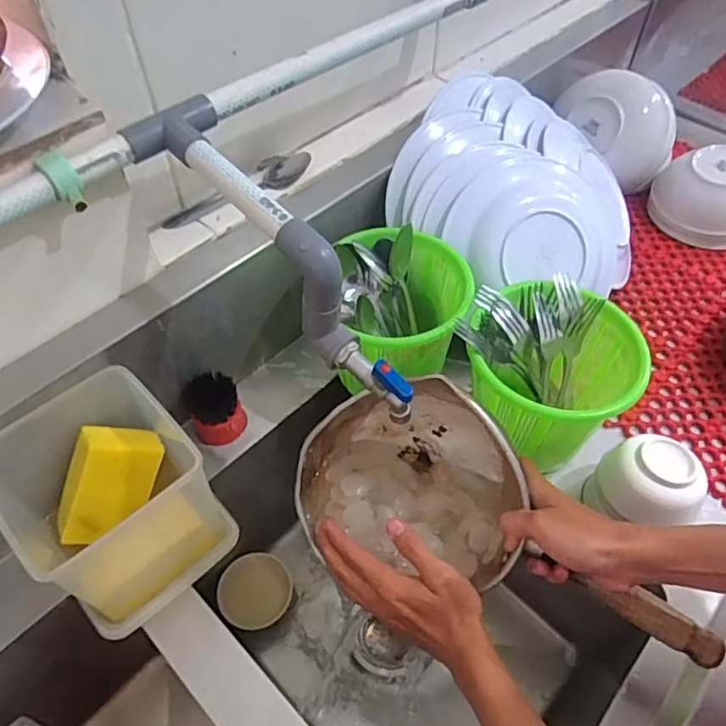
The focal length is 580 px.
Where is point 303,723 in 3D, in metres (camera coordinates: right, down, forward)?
(-0.048, 0.291, 0.467)

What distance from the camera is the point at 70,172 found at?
402mm

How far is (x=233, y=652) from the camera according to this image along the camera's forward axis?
49.8cm

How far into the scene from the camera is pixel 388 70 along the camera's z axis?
690mm

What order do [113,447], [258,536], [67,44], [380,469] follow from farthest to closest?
[258,536], [380,469], [113,447], [67,44]

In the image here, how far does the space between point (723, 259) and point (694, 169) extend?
0.13 metres

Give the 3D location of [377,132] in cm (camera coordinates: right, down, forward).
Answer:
(1.8, -27.2, 68.1)

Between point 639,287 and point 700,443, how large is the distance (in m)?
0.23

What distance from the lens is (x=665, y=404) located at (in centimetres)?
64.7

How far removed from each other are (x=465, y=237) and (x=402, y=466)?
288mm

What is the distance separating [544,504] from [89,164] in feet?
1.37

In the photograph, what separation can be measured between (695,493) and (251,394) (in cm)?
44.7

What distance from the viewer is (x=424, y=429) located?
1.797 feet

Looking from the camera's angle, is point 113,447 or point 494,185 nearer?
point 113,447

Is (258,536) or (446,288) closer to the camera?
(446,288)

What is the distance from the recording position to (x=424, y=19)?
55.5 cm

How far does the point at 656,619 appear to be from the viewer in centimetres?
43.2

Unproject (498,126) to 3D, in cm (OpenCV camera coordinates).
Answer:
(15.6, -27.2, 66.4)

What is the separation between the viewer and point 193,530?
1.655 feet

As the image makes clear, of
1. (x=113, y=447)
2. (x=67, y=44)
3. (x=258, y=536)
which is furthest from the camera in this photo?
(x=258, y=536)

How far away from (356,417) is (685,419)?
37.0 cm

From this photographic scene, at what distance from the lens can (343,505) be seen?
0.54 metres

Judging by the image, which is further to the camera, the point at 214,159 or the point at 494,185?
the point at 494,185
